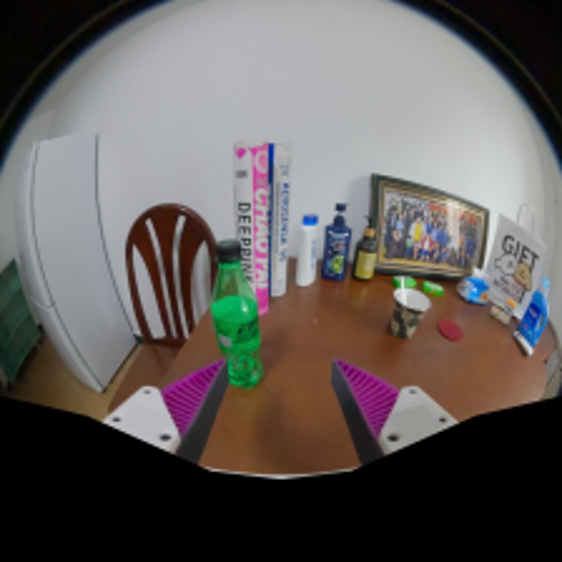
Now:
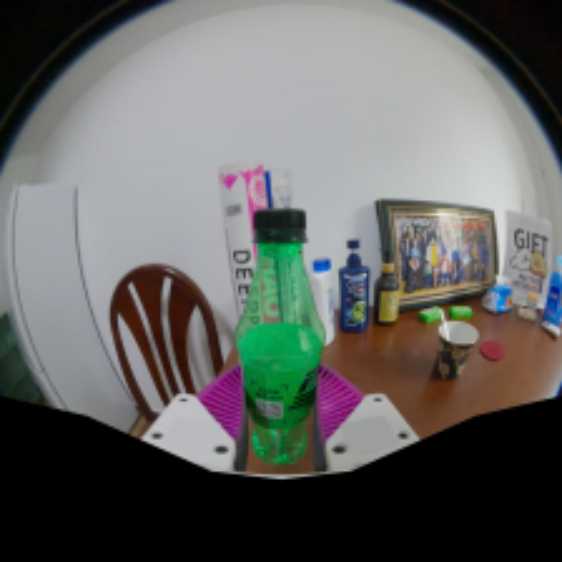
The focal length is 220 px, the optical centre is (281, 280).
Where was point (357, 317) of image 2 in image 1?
[335, 268]
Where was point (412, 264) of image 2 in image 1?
[395, 235]
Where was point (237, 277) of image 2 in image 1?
[239, 221]
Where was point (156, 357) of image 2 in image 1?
[164, 286]
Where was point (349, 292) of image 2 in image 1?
[331, 246]
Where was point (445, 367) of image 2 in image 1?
[396, 325]
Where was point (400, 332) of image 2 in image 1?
[373, 290]
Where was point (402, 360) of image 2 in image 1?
[364, 310]
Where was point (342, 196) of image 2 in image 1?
[342, 165]
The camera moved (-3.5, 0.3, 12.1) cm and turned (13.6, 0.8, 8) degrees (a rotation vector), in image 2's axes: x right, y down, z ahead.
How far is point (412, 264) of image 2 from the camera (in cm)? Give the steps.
In image 1: (395, 235)
Lens distortion: too large to triangulate
Depth by eye ≈ 61.2 cm
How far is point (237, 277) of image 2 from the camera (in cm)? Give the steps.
In image 1: (239, 221)
Lens distortion: small
Corrected for the turn = (239, 221) rotated by (-13.6, -0.8, -8) degrees = (233, 281)
Parallax in x = 233 - 237 = -4 px, too small to triangulate
Depth by eye ≈ 31.4 cm
